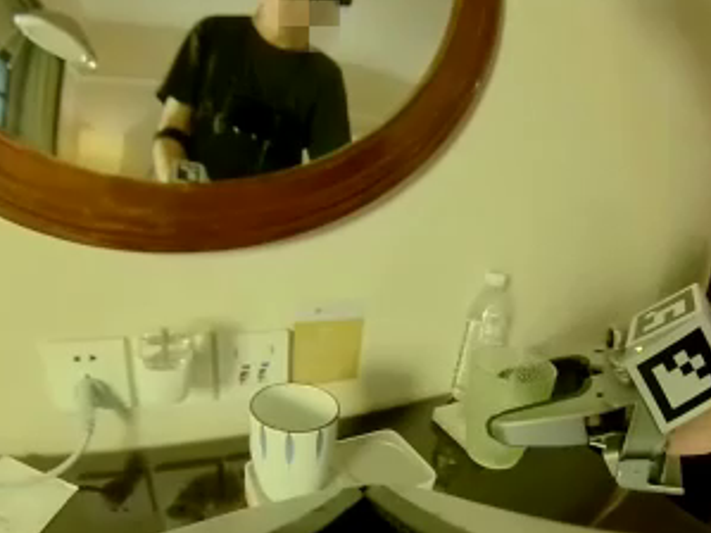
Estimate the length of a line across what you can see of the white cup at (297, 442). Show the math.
Real size ≈ 7.0 cm
Endpoints: (250, 442), (336, 442)
Size in pixels = 336 - 250 = 86 px
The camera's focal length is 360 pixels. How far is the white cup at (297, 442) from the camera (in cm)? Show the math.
Depth = focal length * real size / size in pixels = 360 * 7.0 / 86 = 29.3 cm
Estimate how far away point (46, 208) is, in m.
0.264
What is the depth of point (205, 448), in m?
0.417
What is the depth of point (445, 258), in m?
0.531
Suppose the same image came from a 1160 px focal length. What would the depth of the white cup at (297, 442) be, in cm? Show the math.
Depth = focal length * real size / size in pixels = 1160 * 7.0 / 86 = 94.4 cm
